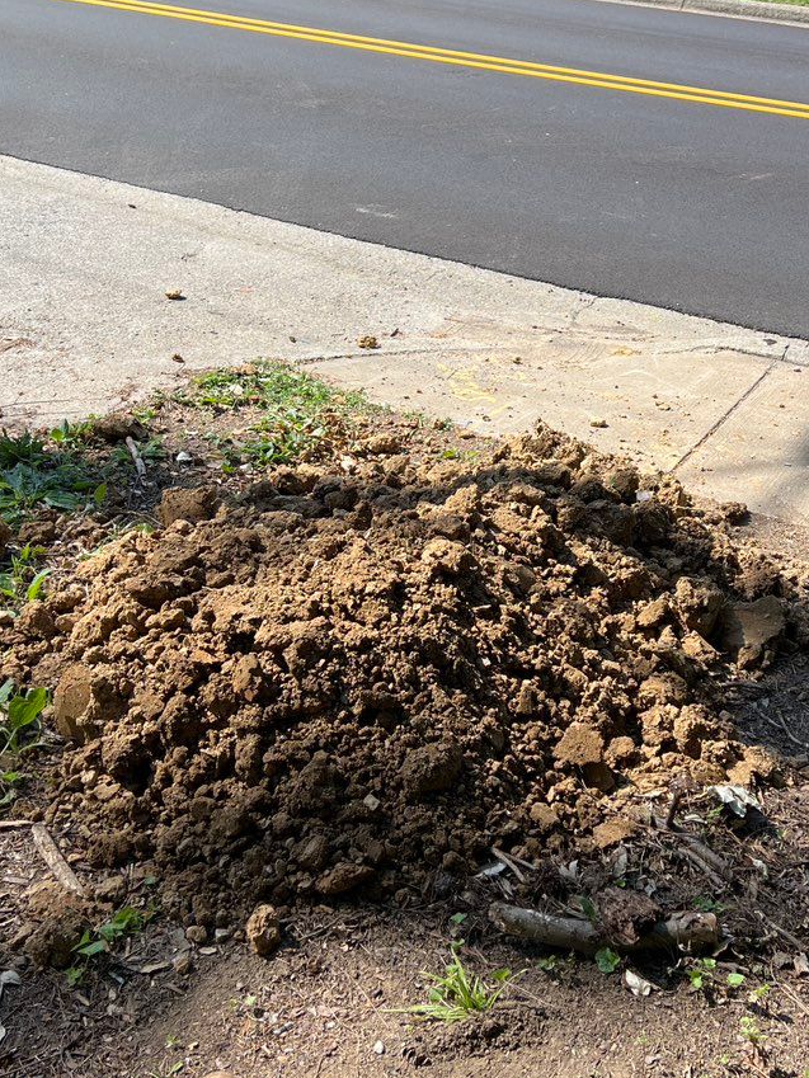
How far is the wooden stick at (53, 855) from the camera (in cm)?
288.9
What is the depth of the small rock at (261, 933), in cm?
268.0
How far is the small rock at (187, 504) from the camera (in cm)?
387.7
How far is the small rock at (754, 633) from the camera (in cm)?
358.4
